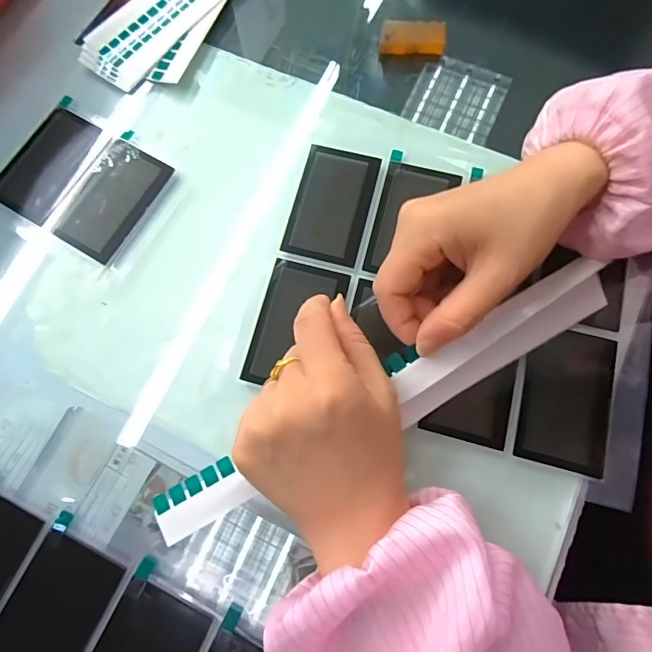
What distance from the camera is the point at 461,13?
1.530 feet

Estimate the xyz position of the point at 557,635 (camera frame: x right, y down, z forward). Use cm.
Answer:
(10.8, 14.5, 20.3)

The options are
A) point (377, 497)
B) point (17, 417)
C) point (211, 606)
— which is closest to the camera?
point (377, 497)

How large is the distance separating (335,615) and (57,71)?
41.9 centimetres

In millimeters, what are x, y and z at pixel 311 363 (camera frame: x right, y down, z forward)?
(-7, 17, 190)

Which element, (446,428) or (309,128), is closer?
(446,428)

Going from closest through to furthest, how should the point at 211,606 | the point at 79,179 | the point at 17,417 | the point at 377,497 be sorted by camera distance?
the point at 377,497
the point at 211,606
the point at 17,417
the point at 79,179

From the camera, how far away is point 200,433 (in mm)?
268

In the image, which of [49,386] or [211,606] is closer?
[211,606]

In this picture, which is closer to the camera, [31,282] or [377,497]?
[377,497]

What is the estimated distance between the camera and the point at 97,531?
0.249 meters

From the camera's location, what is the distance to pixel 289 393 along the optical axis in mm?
188

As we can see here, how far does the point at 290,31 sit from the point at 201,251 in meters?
0.194

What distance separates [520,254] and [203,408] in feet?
0.666

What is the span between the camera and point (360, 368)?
0.215 metres

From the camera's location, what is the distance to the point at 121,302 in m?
0.288

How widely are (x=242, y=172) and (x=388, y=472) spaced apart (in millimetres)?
233

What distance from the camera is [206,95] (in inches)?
12.76

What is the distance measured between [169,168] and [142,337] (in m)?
0.124

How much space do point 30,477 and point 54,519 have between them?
0.102ft

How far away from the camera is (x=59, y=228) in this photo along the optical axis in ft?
0.971

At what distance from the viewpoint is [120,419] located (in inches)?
10.72

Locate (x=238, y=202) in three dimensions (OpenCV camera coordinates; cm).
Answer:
(-6.4, -8.9, 30.8)
